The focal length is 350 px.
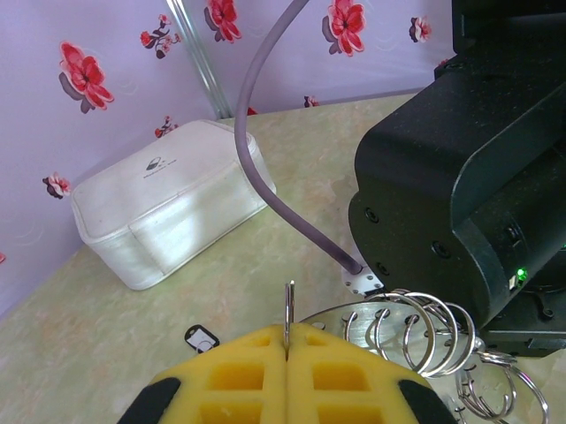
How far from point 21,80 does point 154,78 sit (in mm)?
262

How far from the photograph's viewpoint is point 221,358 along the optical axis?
2.85 inches

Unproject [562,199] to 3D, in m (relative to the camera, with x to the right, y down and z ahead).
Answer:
(0.084, -0.004, 0.103)

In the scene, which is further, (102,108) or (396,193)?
(102,108)

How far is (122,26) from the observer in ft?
2.22

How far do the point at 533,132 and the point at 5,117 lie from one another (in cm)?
65.9

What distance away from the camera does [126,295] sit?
45.1 centimetres

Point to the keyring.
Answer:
[289,305]

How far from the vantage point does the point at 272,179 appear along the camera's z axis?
22.19 inches

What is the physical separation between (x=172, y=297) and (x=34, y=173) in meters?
0.34

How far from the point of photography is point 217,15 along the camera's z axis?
0.76 metres

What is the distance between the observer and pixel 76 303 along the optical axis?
0.47 metres

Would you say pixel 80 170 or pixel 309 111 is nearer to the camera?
pixel 80 170

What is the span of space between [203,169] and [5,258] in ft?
1.15

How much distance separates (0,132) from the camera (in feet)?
1.69

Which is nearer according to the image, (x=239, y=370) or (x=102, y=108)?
(x=239, y=370)

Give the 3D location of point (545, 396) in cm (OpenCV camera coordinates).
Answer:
(17.3, 12.2, 22.8)

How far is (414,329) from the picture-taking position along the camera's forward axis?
4.90 inches
